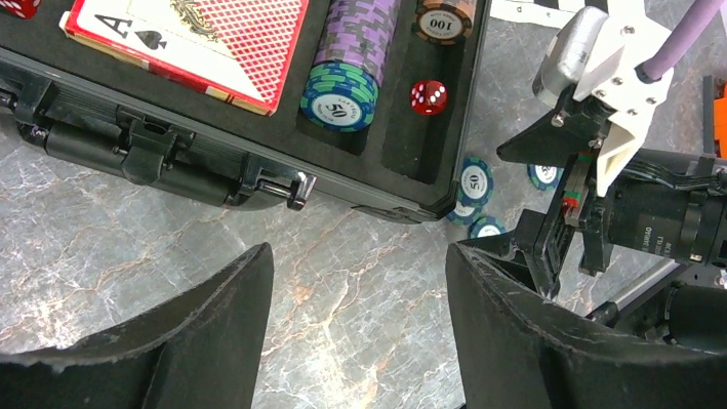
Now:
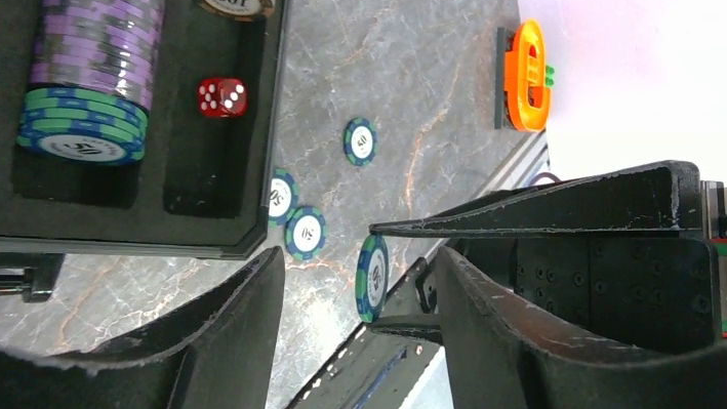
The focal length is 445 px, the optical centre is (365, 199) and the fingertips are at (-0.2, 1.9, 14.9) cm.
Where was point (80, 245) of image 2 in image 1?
[326, 174]
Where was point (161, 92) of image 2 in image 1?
[388, 79]
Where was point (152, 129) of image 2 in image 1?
[379, 103]
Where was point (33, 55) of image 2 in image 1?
[318, 47]
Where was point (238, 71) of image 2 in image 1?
[441, 79]
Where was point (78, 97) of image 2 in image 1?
[341, 68]
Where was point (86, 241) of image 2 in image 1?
[331, 172]
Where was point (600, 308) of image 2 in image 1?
out of view
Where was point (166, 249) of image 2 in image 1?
[380, 193]
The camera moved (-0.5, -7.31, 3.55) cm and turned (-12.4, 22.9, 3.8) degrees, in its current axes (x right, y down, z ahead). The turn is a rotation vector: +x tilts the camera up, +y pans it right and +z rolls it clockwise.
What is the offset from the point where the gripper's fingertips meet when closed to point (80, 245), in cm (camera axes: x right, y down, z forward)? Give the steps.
Same point in image 1: (326, 174)
Lens distortion: small
Corrected for the turn = (326, 174) rotated by (12.4, -22.9, -3.8) degrees = (117, 73)
Parallax in y = 73 - 245 = -172 px
Pixels from centre = 73 - 199 = -126 px
Depth = (focal length * move down - pixels from centre * move ahead) / parallax = (445 * (-7.31) - (-126) * 3.55) / (-172) = (-3252.95 - (-447.3)) / (-172) = -2805.65 / (-172) = 16.3 cm
Right of the camera = (x - centre x) * depth / focal length = (80 - 365) * 16.3 / 445 = -10.4 cm
Down from the camera = (y - centre y) * depth / focal length = (245 - 199) * 16.3 / 445 = 1.7 cm
Offset = (right, down, depth) - fingertips = (-10.4, 1.7, 16.3) - (-0.2, 1.9, 14.9) = (-10.2, -0.2, 1.4) cm
Between the fingers? no
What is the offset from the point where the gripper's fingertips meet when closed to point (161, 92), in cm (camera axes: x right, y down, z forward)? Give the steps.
Same point in image 1: (388, 79)
Lens distortion: small
Corrected for the turn = (388, 79) rotated by (12.4, -22.9, -3.8) degrees = (183, -42)
Parallax in y = -42 - 92 = -134 px
Pixels from centre = -42 - 199 = -241 px
Depth = (focal length * move down - pixels from centre * move ahead) / parallax = (445 * (-7.31) - (-241) * 3.55) / (-134) = (-3252.95 - (-855.55)) / (-134) = -2397.4 / (-134) = 17.9 cm
Right of the camera = (x - centre x) * depth / focal length = (161 - 365) * 17.9 / 445 = -8.2 cm
Down from the camera = (y - centre y) * depth / focal length = (92 - 199) * 17.9 / 445 = -4.3 cm
Offset = (right, down, depth) - fingertips = (-8.2, -4.3, 17.9) - (-0.2, 1.9, 14.9) = (-8.0, -6.2, 3.0) cm
Between the fingers? no
